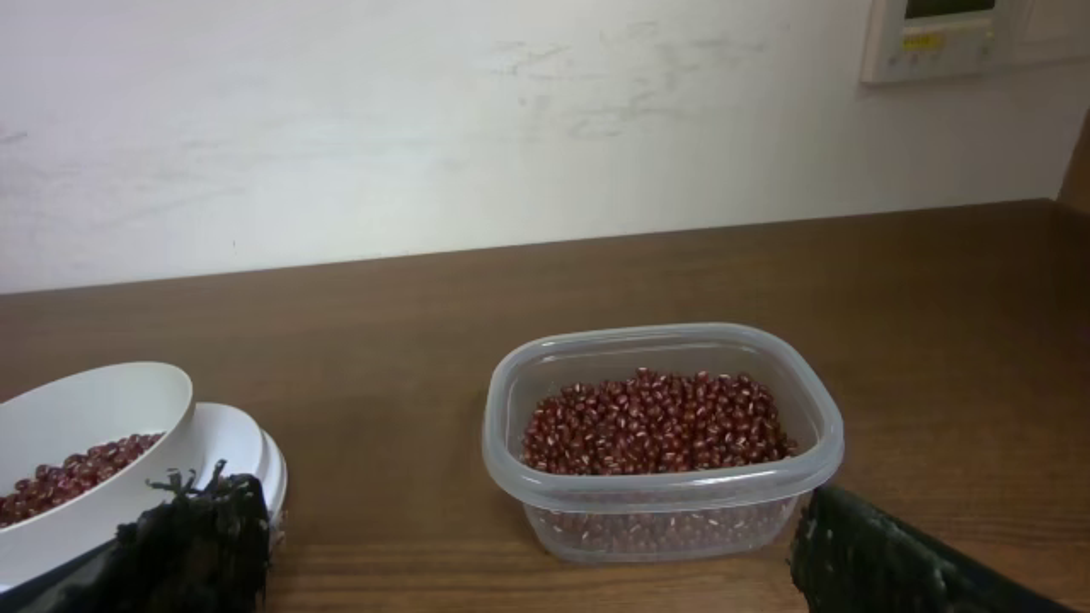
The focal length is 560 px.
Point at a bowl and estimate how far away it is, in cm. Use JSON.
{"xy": [705, 513], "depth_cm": 23.8}
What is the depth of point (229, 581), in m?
0.08
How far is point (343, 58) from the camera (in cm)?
53.2
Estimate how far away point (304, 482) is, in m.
0.34
